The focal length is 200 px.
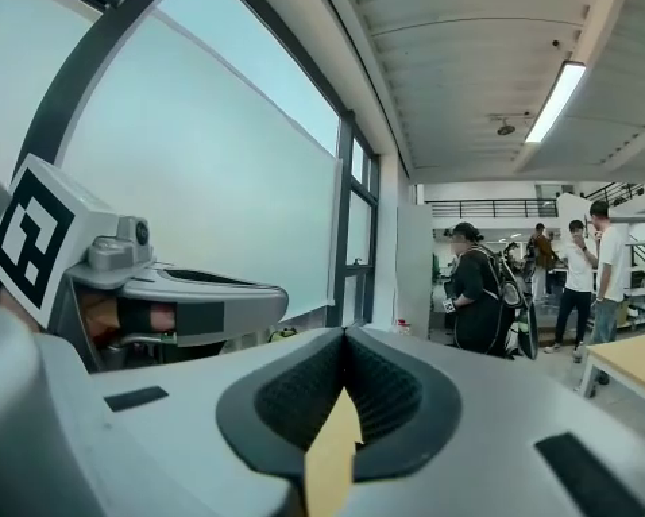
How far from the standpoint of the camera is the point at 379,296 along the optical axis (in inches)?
92.66

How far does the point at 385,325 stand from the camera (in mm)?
2238

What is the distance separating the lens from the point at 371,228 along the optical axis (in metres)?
2.368

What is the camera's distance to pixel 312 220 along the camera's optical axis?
141.1 centimetres

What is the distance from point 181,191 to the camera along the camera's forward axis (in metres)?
0.670

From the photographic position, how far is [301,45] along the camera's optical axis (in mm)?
991

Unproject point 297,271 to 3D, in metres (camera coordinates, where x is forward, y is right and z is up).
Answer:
(1.314, -0.160, -0.087)

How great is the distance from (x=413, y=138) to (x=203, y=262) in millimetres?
2841

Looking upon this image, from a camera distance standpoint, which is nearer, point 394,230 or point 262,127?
point 262,127

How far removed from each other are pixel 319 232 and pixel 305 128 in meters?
0.778

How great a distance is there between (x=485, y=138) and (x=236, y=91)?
2930 millimetres

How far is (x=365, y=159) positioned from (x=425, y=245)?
4.219 feet

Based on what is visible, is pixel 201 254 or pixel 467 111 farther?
pixel 467 111

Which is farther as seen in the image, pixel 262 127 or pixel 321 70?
pixel 321 70

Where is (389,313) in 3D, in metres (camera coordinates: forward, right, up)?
(2.280, 0.759, -0.657)

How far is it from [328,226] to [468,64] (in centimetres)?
189.9

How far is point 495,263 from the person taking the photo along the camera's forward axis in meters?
1.204

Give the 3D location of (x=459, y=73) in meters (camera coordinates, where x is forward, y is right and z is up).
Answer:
(1.113, 1.192, 1.620)

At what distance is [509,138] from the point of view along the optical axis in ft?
5.717

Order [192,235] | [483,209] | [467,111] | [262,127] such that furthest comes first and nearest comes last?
[483,209] → [467,111] → [262,127] → [192,235]

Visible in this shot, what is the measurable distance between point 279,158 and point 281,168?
5.6 cm

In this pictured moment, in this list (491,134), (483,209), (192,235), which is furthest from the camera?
(483,209)

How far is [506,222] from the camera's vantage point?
16.467 ft
